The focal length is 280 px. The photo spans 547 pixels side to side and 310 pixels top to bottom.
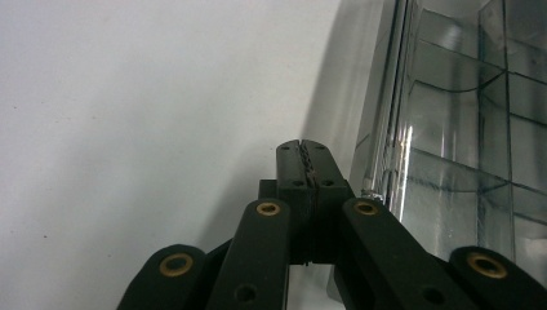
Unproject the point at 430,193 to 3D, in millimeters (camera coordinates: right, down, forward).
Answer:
(66, 16, 118)

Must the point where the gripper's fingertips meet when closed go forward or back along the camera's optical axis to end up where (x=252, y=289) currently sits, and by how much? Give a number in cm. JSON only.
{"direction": "back", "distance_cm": 6.5}

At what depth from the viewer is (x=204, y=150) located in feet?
0.42

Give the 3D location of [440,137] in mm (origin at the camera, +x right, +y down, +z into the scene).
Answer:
(82, -9, 136)

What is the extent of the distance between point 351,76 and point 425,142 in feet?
0.17

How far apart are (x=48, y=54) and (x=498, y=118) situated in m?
0.23

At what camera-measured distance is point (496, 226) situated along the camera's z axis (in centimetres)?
11.6

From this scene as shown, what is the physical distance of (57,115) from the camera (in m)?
0.12

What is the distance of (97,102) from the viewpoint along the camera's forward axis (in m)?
0.13

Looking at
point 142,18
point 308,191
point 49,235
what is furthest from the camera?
point 142,18

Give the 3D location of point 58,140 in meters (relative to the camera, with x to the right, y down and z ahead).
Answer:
(-0.094, -0.007, 0.121)

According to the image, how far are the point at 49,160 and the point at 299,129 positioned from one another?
4.36 inches

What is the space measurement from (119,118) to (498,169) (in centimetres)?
18.0

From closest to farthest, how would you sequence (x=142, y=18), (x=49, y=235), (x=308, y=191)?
(x=308, y=191) < (x=49, y=235) < (x=142, y=18)

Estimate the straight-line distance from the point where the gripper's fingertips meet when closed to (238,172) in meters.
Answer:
0.03

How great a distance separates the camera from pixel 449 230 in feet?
0.36

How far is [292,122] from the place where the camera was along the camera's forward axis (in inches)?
5.46

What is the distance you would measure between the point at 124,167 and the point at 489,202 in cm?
16.0

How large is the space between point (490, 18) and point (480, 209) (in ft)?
0.48

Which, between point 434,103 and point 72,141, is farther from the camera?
point 434,103

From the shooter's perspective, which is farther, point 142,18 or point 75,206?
point 142,18

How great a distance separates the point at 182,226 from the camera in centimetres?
11.5

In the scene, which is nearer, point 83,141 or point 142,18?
point 83,141

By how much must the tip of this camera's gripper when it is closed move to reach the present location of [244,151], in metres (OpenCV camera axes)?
(-0.023, -0.009, 0.017)

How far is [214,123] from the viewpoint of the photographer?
133mm

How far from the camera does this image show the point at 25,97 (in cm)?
12.6

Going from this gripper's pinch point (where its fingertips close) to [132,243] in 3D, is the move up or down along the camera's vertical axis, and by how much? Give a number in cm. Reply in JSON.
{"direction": "down", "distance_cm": 2.7}
